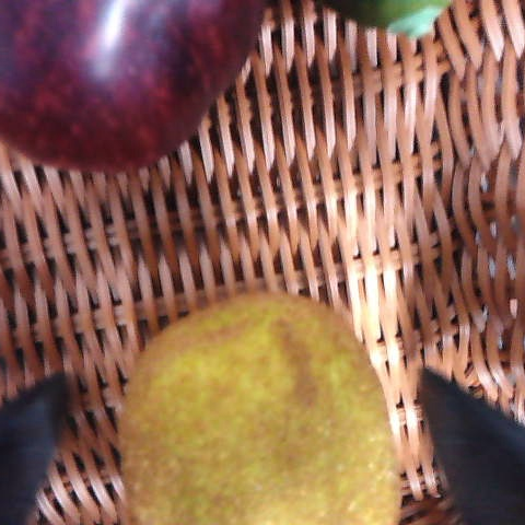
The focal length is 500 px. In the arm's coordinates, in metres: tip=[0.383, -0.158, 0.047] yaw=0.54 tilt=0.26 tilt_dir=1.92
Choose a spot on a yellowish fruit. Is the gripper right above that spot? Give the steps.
Yellowish fruit: pixel (259, 421)
Where the gripper would land: (248, 382)
Offset right in the picture ≈ 0.000 m
Offset up in the picture ≈ 0.006 m, ignoring height (the point only appears below the landing spot because of the viewpoint)
Picture right, in the arm's axes = (cos(yaw), sin(yaw)) = (cos(0.54), sin(0.54)) = (0.858, 0.514)
Picture up, in the arm's axes = (-sin(yaw), cos(yaw)) = (-0.514, 0.858)
Move = offset right × picture right + offset up × picture up = 0.000 × (0.858, 0.514) + 0.006 × (-0.514, 0.858) = (-0.003, 0.005) m
New position = tip + move = (0.383, -0.158) + (-0.003, 0.005) = (0.380, -0.153) m
Length of the move = √((-0.003)² + 0.005²) = 0.006 m
Lined up (within 0.02 m)? 0.006 < 0.02, so yes
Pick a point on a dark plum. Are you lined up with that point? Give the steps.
Dark plum: pixel (73, 66)
Where the gripper would land: (248, 382)
Offset right in the picture ≈ -0.027 m
Offset up in the picture ≈ 0.063 m
Picture right, in the arm's axes = (cos(yaw), sin(yaw)) = (cos(0.54), sin(0.54)) = (0.858, 0.514)
Picture up, in the arm's axes = (-sin(yaw), cos(yaw)) = (-0.514, 0.858)
Move = offset right × picture right + offset up × picture up = -0.027 × (0.858, 0.514) + 0.063 × (-0.514, 0.858) = (-0.056, 0.040) m
New position = tip + move = (0.383, -0.158) + (-0.056, 0.040) = (0.327, -0.118) m
Length of the move = √((-0.056)² + 0.040²) = 0.069 m
Lined up (within 0.02 m)? 0.069 ≥ 0.02, so no
